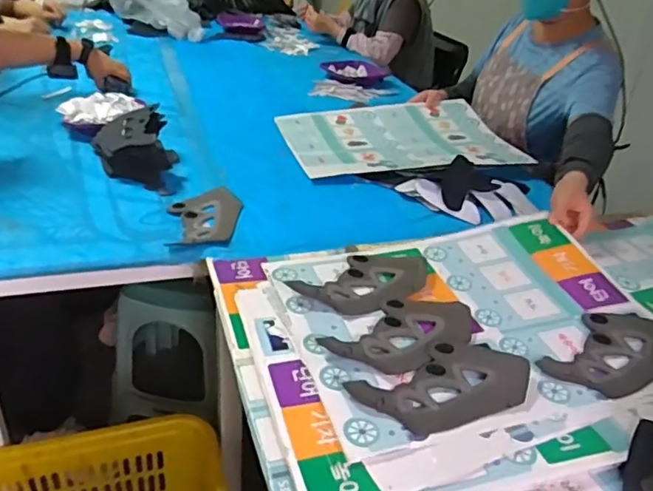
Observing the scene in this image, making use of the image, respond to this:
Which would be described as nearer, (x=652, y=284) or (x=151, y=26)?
(x=652, y=284)

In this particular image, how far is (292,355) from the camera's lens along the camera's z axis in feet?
2.418

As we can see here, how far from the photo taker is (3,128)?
4.284ft

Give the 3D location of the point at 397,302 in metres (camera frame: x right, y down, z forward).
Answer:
(0.103, 0.083, 0.839)

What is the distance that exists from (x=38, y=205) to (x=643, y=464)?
100.1 centimetres

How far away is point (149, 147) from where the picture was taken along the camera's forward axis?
43.81 inches

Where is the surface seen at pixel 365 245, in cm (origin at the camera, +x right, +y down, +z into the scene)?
(6.7, 0.1, 99.8)

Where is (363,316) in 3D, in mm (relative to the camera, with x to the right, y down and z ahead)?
(53, 100, 817)

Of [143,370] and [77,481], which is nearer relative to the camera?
[77,481]

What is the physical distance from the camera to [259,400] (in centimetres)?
67.8

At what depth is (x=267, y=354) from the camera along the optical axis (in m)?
0.735

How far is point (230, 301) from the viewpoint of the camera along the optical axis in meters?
0.829

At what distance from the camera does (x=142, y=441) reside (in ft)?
3.669

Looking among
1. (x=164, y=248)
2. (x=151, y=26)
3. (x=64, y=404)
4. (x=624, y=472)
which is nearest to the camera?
(x=624, y=472)

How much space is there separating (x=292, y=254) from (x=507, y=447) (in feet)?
1.525

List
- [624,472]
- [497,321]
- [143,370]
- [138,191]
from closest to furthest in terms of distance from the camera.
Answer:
[624,472] → [497,321] → [138,191] → [143,370]

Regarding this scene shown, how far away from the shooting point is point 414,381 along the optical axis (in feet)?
2.339

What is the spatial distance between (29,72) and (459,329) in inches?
55.73

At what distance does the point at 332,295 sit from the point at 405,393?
8.11 inches

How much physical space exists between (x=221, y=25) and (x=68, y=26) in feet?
2.002

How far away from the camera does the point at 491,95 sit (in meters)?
1.657

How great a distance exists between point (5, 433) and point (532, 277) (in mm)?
970
